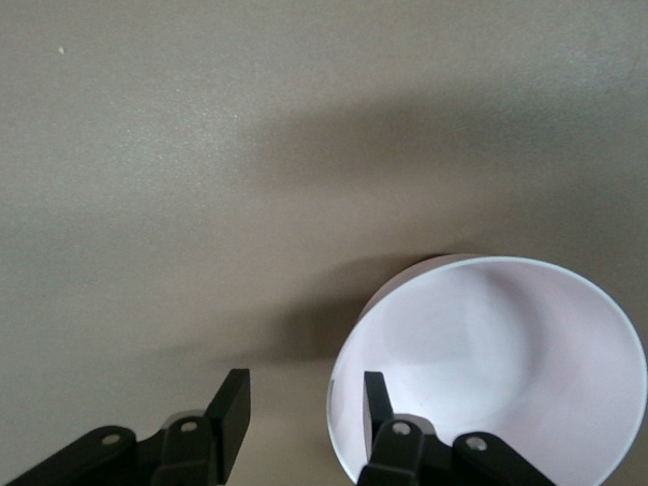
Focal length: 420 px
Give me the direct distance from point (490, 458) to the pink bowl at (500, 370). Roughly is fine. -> 4 in.
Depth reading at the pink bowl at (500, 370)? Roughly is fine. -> 8 in.
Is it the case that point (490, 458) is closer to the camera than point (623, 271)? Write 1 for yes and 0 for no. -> 1
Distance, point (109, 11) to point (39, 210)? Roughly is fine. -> 4 in.
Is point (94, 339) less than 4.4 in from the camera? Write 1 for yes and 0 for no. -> 0
